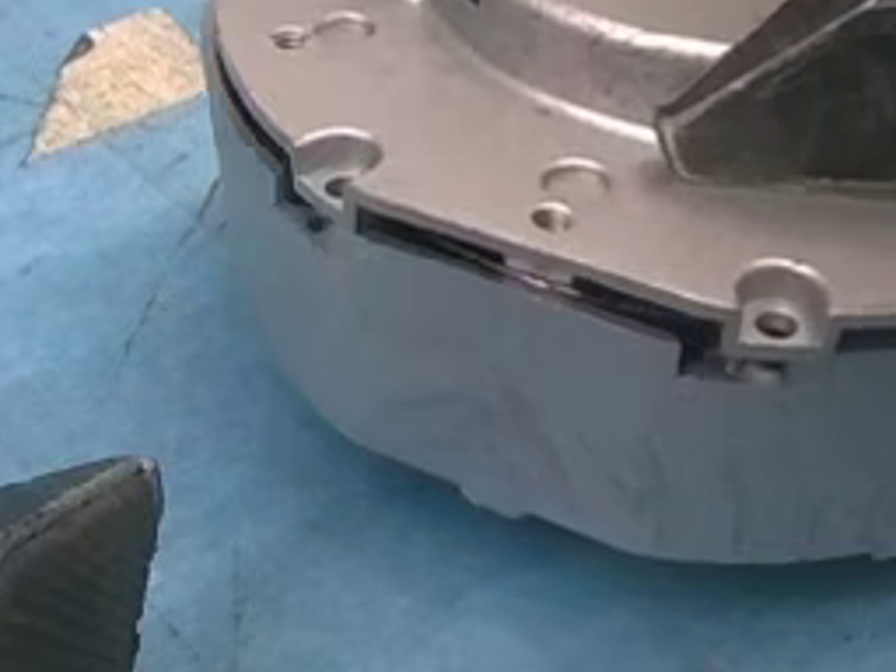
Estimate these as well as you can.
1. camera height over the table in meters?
Roughly 0.097m
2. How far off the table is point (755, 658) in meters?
Roughly 0.000m
